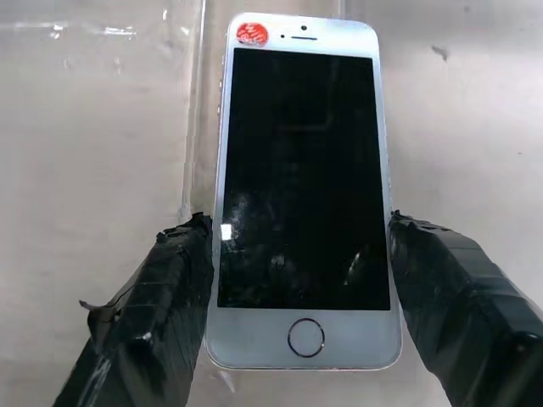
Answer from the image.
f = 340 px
The span of the white smartphone @ (303, 182) along its longest direction is 11.5 centimeters.
The white smartphone @ (303, 182) measures 5.5 centimeters across.
